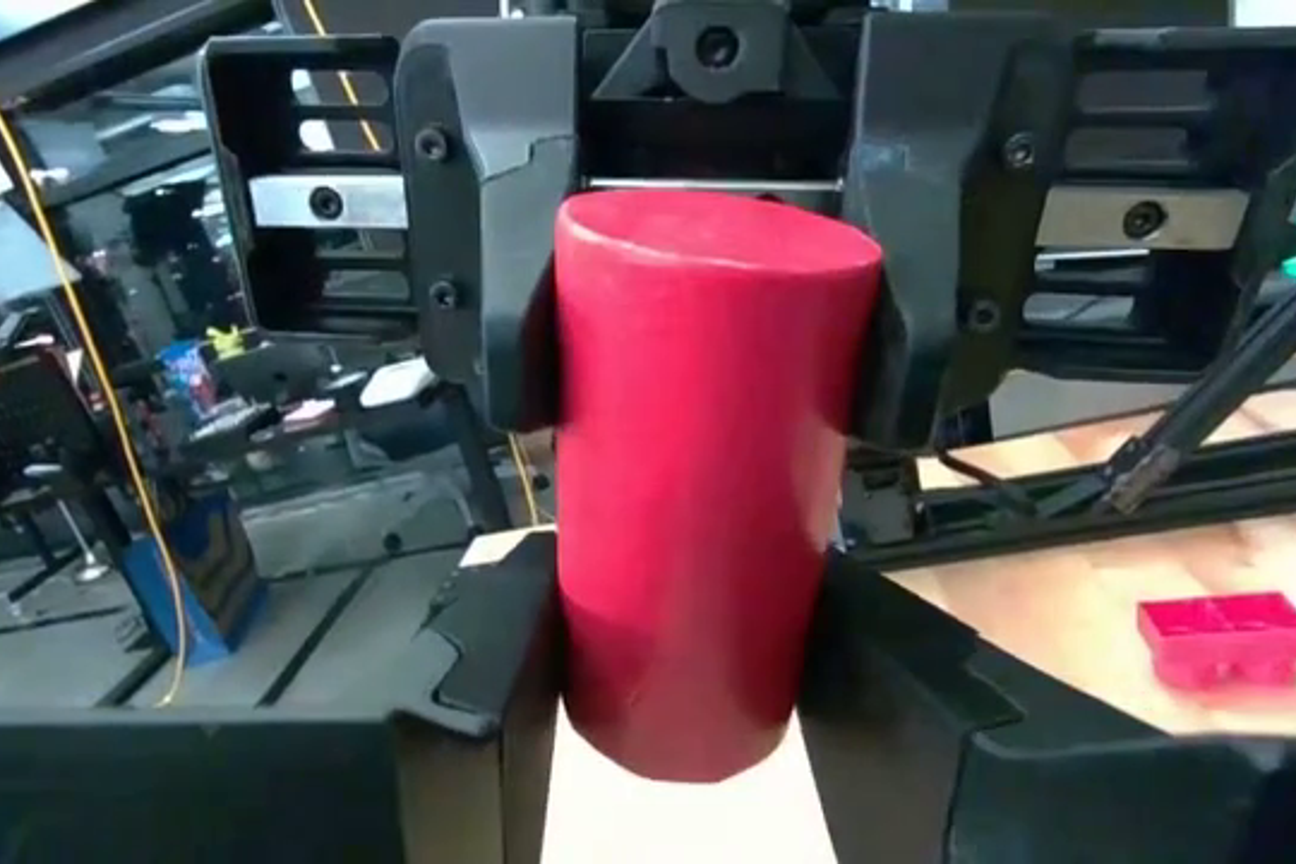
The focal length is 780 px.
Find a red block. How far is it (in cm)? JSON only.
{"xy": [1227, 637], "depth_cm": 38.6}
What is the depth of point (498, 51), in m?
0.12
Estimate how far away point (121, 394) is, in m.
2.42
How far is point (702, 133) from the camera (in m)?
0.14
